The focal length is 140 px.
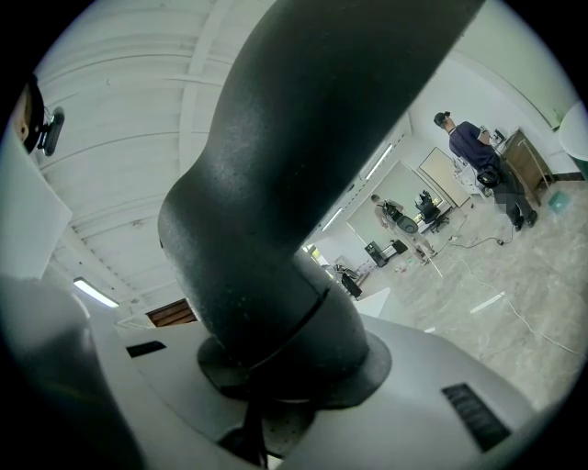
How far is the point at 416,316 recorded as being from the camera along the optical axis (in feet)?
4.430

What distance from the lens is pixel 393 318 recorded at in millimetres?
1165
